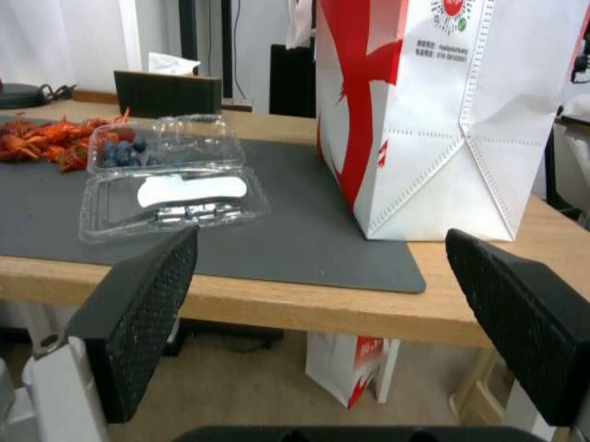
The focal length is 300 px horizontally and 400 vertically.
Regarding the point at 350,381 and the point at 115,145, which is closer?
the point at 115,145

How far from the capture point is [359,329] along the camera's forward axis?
0.264m

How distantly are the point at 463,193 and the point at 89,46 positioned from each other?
3.024ft

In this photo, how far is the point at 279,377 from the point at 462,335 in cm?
102.1

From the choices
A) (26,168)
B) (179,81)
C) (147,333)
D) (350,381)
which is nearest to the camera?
(147,333)

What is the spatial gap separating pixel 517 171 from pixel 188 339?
1.236 m

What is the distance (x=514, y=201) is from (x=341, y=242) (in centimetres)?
21.9

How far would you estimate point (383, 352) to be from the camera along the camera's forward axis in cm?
106.4

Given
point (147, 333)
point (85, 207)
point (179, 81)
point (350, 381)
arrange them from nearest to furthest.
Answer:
point (147, 333), point (85, 207), point (179, 81), point (350, 381)

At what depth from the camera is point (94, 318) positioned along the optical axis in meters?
0.068

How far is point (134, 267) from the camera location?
84mm

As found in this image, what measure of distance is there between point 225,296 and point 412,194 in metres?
0.219

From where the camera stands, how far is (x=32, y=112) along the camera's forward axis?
684 mm

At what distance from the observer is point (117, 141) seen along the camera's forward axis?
0.441m

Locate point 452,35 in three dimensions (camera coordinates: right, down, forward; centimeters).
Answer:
(15.2, -13.8, 28.7)

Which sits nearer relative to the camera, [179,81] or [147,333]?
[147,333]

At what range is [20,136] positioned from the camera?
18.21 inches

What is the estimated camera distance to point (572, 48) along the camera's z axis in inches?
12.15

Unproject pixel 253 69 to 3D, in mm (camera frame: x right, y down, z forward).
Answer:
(-386, -1063, 2719)

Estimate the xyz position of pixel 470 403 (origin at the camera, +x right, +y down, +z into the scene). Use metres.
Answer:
(0.630, 0.487, 1.066)

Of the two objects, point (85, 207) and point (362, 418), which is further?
point (362, 418)

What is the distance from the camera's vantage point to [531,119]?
1.075 feet

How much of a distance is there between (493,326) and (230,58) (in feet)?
5.019
